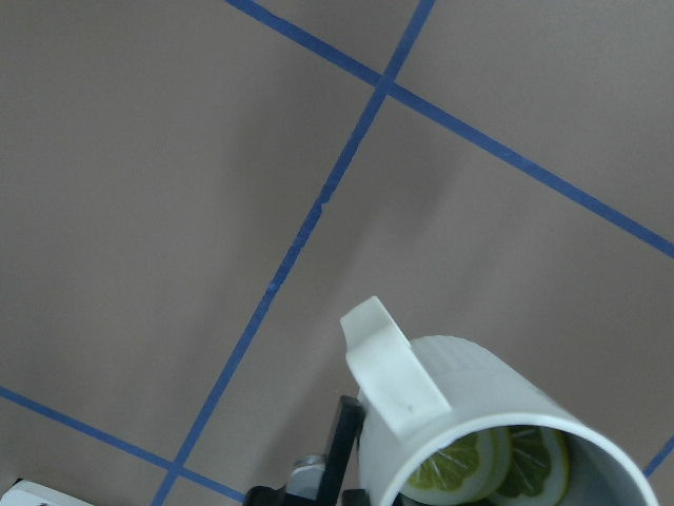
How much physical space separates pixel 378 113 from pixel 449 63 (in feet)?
0.206

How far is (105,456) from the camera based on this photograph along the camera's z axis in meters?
0.464

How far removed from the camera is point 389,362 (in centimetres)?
16.5

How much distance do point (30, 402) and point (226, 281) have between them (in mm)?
223

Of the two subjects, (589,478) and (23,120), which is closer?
(589,478)

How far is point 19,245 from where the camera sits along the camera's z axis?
408mm

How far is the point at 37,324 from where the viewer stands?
0.427 metres

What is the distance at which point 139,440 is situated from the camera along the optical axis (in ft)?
1.505

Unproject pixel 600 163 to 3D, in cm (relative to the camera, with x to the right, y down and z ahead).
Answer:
(20.6, -7.2, 38.3)

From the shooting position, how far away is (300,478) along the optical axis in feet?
0.633

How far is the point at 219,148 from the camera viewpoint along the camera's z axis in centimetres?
38.4

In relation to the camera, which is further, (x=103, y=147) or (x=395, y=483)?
(x=103, y=147)

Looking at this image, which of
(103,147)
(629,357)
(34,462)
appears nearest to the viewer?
(103,147)

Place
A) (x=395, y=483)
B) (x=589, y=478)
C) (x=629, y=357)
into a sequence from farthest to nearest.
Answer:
(x=629, y=357) → (x=589, y=478) → (x=395, y=483)

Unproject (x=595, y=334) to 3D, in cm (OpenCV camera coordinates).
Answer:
(22.3, 6.8, 42.4)

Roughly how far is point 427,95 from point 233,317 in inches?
9.51

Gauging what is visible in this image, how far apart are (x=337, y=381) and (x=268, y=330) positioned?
78 mm

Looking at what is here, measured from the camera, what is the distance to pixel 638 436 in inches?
17.75

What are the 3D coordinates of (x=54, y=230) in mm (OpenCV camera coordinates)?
(-234, -21, 403)

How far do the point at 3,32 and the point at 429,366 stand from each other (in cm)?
39.2

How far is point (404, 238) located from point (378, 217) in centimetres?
2.8

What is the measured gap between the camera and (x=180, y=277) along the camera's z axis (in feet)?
1.358

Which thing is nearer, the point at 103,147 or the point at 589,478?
the point at 589,478
